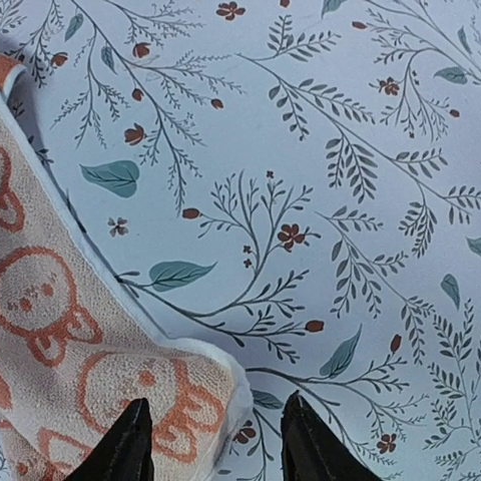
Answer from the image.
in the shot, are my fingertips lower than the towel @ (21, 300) yes
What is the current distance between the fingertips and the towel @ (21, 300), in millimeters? 121
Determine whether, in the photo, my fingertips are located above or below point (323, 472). above
